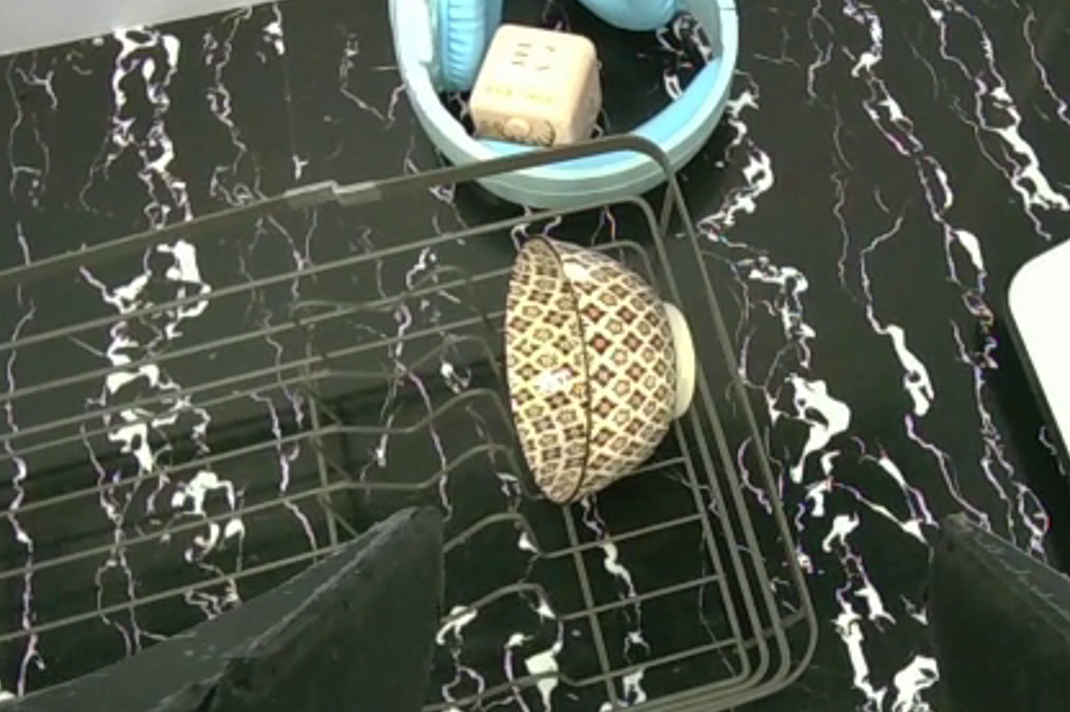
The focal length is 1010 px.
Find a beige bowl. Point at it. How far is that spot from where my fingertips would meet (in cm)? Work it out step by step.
Where the fingertips would meet: at (674, 541), depth ≈ 14.9 cm
Beige bowl: at (600, 358), depth ≈ 38.9 cm
Forward = object depth − fingertip depth = 38.9 − 14.9 = 24.0 cm
Right of the fingertips ≈ -3.1 cm
Down from the fingertips ≈ -3.9 cm
Distance = √(forward² + right² + down²) = √(24.0² + (-3.1)² + (-3.9)²) = 24.5 cm
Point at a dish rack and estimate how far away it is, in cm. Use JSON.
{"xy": [147, 438], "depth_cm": 51.9}
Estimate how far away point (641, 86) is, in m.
0.60
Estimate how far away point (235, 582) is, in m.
0.49
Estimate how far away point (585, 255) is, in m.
0.41
